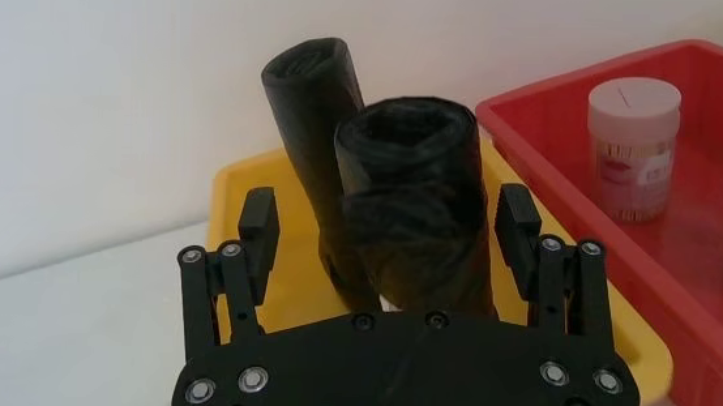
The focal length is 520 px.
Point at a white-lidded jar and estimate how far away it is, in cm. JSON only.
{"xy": [634, 111], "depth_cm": 28.5}
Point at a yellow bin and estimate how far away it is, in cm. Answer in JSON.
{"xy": [300, 298], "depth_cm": 35.0}
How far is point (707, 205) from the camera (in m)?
0.328
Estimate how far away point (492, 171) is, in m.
0.295
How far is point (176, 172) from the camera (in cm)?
41.2
